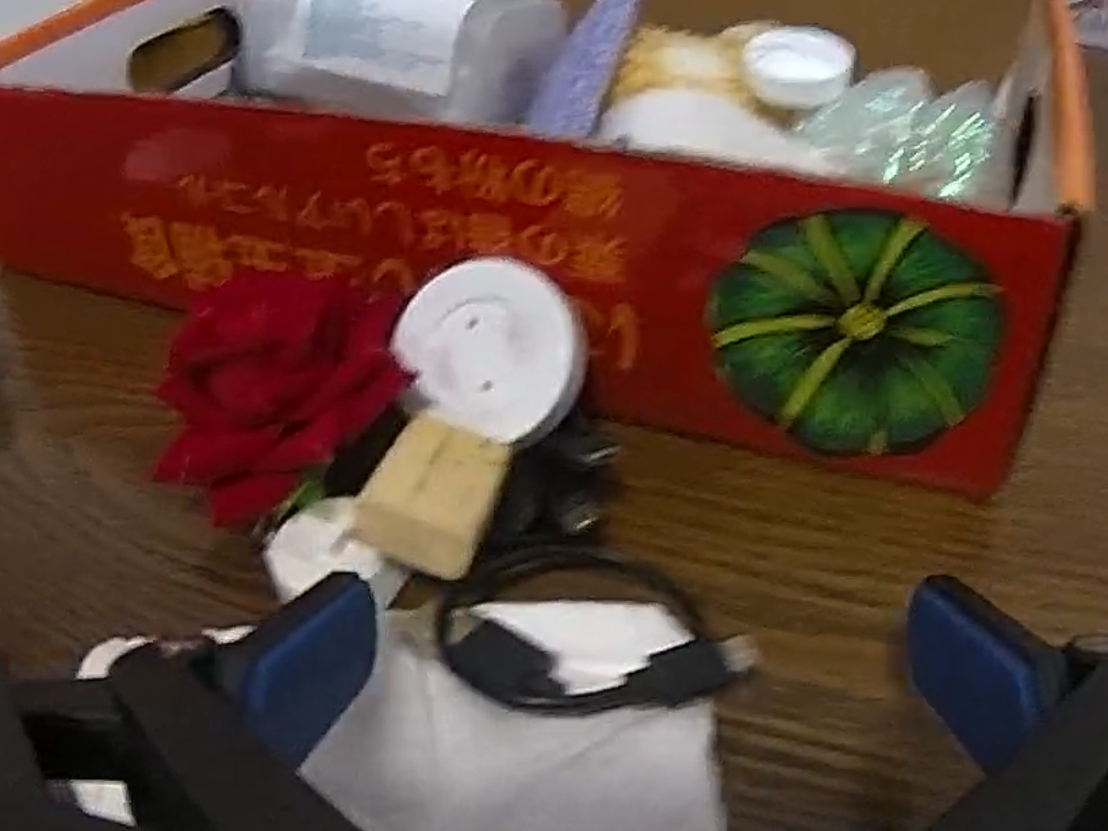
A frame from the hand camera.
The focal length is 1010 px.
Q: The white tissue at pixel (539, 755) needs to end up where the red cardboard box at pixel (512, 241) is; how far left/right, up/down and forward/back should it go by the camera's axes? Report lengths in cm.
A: 1.1 left, then 8.6 up, then 6.1 forward
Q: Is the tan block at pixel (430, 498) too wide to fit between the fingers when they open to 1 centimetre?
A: yes
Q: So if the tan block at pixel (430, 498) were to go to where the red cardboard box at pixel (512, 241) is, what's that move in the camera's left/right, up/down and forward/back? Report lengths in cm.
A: 1.0 right, then 4.9 up, then 3.5 forward
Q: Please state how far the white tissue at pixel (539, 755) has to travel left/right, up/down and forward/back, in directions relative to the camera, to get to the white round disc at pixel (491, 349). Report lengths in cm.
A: 1.4 left, then 6.4 up, then 5.2 forward
